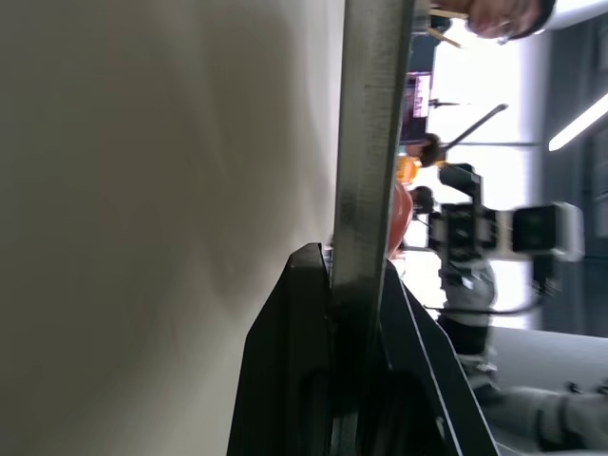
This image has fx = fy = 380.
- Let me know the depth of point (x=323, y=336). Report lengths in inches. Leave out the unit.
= 2.4
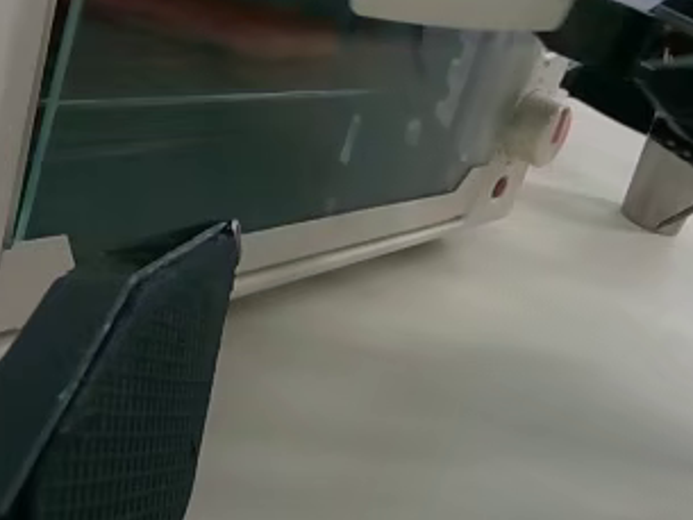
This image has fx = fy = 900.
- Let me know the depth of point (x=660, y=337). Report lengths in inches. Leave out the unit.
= 17.6
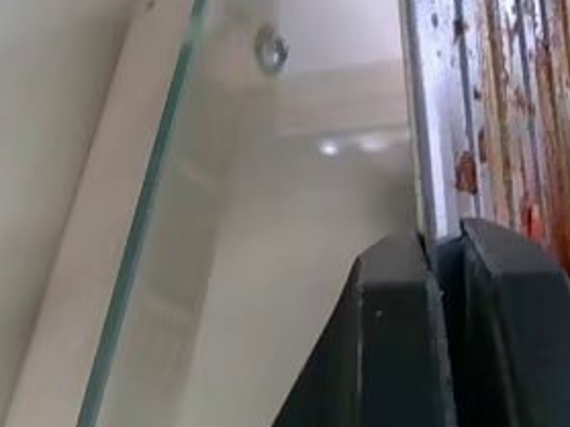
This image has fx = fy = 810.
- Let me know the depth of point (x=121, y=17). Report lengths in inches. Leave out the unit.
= 7.4
